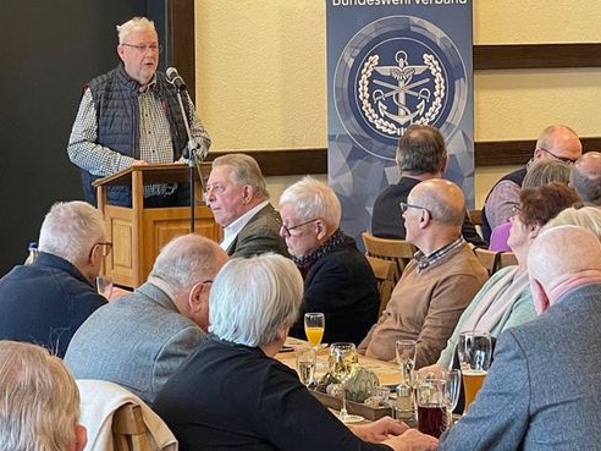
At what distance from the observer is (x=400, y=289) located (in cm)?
527

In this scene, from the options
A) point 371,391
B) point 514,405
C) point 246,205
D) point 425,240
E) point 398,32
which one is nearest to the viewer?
point 514,405

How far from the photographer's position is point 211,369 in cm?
340

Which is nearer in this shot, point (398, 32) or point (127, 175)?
point (127, 175)

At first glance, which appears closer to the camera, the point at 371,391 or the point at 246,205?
the point at 371,391

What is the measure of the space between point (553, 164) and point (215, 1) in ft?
10.2

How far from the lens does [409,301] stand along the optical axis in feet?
16.9

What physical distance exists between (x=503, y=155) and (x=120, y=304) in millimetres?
5801

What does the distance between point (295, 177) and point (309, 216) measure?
3.31 meters

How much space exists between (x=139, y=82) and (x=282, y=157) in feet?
5.25

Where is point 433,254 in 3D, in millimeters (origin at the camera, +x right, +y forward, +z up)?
(458, 5169, -101)

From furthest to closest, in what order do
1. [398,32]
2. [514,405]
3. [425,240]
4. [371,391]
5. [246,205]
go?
[398,32]
[246,205]
[425,240]
[371,391]
[514,405]

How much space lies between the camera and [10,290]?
4678 millimetres

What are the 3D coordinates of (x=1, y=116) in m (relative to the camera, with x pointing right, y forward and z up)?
(-1.70, 8.54, 0.62)

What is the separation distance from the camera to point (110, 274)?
705cm

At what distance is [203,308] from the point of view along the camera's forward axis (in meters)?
4.00

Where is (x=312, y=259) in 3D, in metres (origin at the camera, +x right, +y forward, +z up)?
(0.04, 5.73, -0.13)

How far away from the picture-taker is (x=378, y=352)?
5282 millimetres

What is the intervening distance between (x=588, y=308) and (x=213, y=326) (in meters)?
0.86

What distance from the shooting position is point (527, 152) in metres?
9.45

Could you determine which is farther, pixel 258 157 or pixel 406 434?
pixel 258 157

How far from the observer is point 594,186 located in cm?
580

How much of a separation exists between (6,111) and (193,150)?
7.83ft
